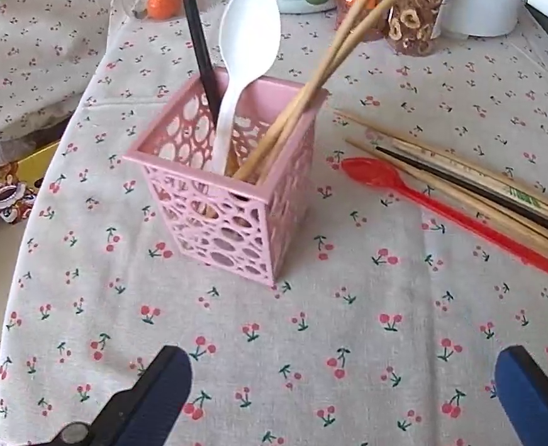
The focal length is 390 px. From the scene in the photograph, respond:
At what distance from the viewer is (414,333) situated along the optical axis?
21.8 centimetres

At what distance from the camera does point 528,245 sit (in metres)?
0.245

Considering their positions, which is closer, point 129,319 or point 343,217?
point 129,319

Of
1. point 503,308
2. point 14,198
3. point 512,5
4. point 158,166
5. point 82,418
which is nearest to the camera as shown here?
point 158,166

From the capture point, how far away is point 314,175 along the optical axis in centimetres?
28.6

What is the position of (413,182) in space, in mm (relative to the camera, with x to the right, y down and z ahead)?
(105, -31, 281)

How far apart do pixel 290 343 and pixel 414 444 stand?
9.4 cm

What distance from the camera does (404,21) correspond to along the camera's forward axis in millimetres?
340

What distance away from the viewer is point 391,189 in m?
0.276

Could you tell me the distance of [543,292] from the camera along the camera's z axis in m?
0.225

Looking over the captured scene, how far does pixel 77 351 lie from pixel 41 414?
52mm

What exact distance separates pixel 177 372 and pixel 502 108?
0.371 m

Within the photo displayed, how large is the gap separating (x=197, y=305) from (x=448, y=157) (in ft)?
0.729

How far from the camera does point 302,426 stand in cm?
19.4

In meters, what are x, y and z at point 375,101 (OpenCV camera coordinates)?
(0.088, -0.110, 0.327)

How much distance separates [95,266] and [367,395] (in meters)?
0.199

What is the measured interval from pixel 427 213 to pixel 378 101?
12.2cm

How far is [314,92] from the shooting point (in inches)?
7.09

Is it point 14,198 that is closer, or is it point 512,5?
point 512,5

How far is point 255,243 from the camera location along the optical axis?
19.9cm

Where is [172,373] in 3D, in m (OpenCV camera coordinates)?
(-0.030, 0.041, 0.100)

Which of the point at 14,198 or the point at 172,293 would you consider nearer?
the point at 172,293

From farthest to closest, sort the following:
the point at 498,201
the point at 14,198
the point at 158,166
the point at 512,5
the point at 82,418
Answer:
the point at 14,198, the point at 512,5, the point at 498,201, the point at 82,418, the point at 158,166
